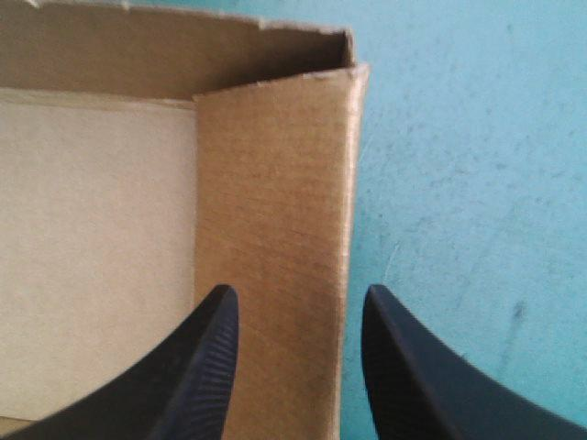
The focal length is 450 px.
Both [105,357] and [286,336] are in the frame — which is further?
[105,357]

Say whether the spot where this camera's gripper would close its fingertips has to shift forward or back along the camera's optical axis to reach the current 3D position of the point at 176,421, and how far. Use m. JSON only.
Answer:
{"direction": "back", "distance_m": 0.057}

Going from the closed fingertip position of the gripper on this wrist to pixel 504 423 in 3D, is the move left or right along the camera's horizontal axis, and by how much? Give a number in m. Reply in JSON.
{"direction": "right", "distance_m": 0.028}

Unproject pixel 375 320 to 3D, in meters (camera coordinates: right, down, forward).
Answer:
(0.019, 0.028, 0.103)

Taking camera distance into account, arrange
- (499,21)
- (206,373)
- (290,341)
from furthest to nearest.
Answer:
(499,21) → (290,341) → (206,373)

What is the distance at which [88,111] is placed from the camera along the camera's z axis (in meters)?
0.241

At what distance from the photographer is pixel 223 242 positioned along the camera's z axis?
19.9 centimetres

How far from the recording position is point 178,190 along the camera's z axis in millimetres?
243

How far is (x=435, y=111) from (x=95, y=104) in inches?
6.97

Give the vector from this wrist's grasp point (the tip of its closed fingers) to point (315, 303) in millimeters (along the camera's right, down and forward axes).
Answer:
(6, 1, 19)

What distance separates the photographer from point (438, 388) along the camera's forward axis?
0.241ft

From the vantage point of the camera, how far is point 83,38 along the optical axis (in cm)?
16.1

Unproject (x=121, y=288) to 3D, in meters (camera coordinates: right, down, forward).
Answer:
(-0.093, 0.048, 0.247)

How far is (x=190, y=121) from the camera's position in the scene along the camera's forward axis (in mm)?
240

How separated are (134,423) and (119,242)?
7.77 inches

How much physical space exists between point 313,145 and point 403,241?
0.119m

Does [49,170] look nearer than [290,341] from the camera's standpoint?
No

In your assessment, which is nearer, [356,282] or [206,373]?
[206,373]

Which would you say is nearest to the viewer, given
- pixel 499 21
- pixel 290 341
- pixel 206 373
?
pixel 206 373

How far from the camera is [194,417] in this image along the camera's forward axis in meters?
0.077

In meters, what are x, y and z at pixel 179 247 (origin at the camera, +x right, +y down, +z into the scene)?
(-0.061, 0.026, 0.245)

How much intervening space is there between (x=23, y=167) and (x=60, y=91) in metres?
0.046

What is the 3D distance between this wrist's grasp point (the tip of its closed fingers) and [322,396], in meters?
0.035

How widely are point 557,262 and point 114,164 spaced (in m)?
0.239

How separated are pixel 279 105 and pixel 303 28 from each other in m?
0.027

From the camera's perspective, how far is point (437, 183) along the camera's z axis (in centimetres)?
23.8

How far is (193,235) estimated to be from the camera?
244mm
